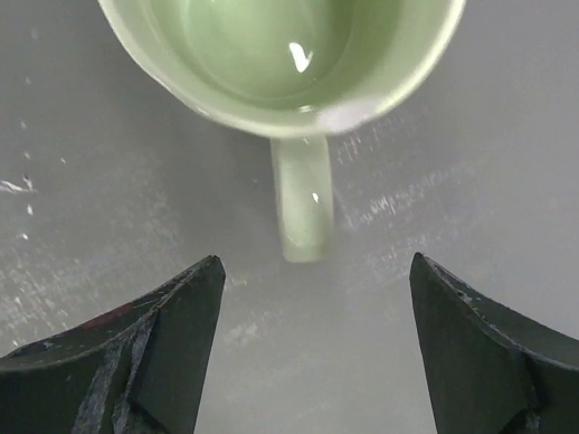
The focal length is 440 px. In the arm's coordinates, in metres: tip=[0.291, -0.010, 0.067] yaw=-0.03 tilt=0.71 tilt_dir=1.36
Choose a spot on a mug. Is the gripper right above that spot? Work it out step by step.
Mug: pixel (291, 38)
Spot straight below the gripper: (299, 230)
Error right in the image ≈ -0.005 m
Error up in the image ≈ 0.084 m
Image right, in the arm's axes = (cos(yaw), sin(yaw)) = (cos(-0.03), sin(-0.03)) = (1.000, -0.030)
Image up, in the arm's axes = (-sin(yaw), cos(yaw)) = (0.030, 1.000)
Move = error right × image right + error up × image up = -0.005 × (1.000, -0.030) + 0.084 × (0.030, 1.000) = (-0.002, 0.084) m
Target = tip + move = (0.291, -0.010) + (-0.002, 0.084) = (0.289, 0.074) m
Length of the move = √((-0.002)² + 0.084²) = 0.084 m
Lined up (within 0.02 m)? 0.084 ≥ 0.02, so no
